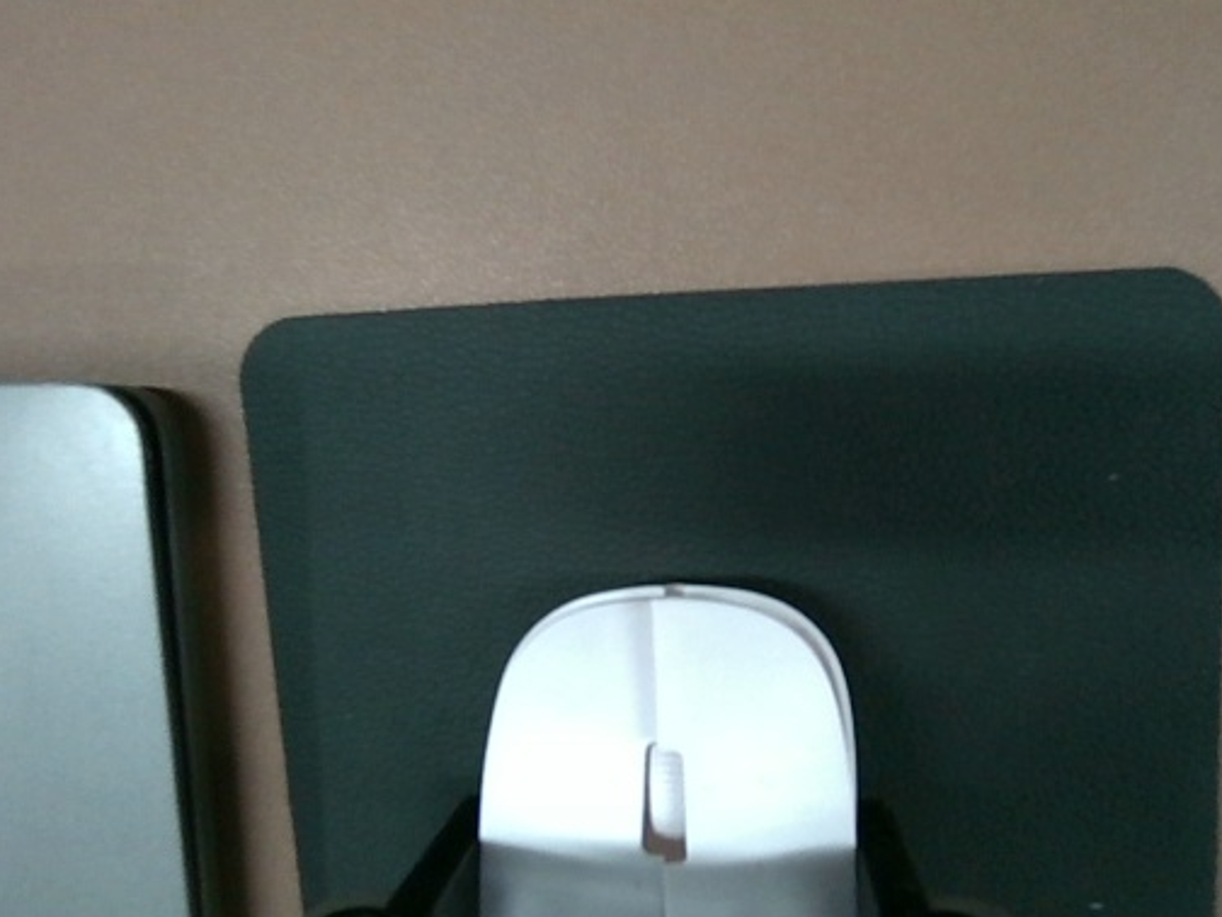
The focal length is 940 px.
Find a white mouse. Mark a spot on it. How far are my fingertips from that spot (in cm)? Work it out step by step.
Where the fingertips would meet: at (673, 877), depth ≈ 16.4 cm
White mouse: at (667, 821), depth ≈ 13.3 cm
Ahead = object depth − fingertip depth = 13.3 − 16.4 = -3.1 cm
Right of the fingertips ≈ 0.1 cm
Down from the fingertips ≈ -2.0 cm
Straight-line distance = √(ahead² + right² + down²) = √((-3.1)² + 0.1² + (-2.0)²) = 3.7 cm
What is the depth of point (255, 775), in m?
0.17
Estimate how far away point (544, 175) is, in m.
0.15
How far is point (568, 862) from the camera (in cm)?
13.3
